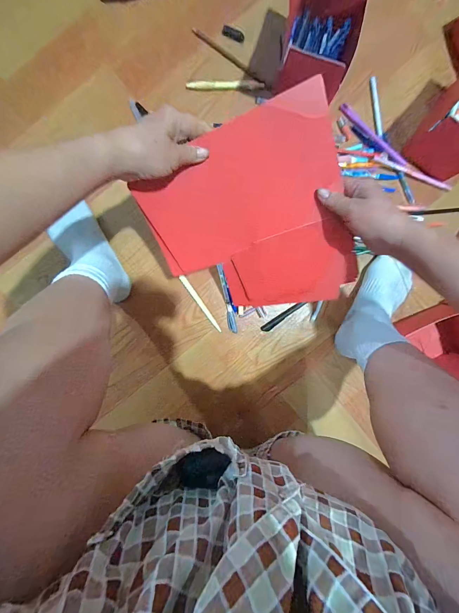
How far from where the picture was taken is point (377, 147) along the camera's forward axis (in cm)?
51.1

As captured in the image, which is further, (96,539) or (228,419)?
(228,419)

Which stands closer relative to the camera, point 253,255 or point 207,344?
point 253,255

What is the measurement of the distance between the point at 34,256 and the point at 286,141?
479mm

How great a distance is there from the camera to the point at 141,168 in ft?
0.872

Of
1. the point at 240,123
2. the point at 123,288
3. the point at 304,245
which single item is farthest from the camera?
the point at 123,288

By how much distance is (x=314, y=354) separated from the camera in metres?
0.541

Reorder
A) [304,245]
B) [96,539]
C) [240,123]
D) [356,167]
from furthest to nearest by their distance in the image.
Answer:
[356,167]
[304,245]
[240,123]
[96,539]

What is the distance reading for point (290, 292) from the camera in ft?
1.438

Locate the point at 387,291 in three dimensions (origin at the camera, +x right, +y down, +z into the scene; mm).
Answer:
(288, -27, 481)

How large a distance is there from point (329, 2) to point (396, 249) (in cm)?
46.5

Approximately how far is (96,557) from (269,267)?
36.2cm

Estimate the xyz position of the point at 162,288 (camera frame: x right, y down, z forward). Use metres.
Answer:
(-0.131, -0.035, 0.517)

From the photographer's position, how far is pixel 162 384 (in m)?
0.522

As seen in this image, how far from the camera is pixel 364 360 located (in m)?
0.400

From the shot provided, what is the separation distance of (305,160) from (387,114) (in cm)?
34.3

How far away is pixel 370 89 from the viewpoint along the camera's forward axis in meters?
0.506

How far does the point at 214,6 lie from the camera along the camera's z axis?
473 millimetres

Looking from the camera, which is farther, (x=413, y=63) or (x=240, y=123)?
(x=413, y=63)

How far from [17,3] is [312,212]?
2.071 ft

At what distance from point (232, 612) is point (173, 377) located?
0.421 m

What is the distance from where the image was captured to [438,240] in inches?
10.61

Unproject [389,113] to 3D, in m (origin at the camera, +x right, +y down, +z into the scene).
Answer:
(0.315, -0.379, 0.518)
